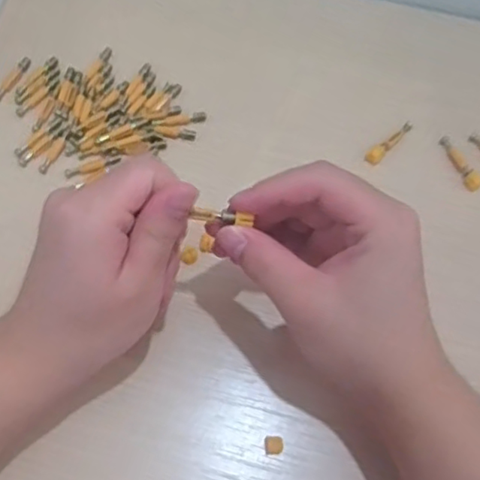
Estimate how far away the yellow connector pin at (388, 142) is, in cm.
42.1
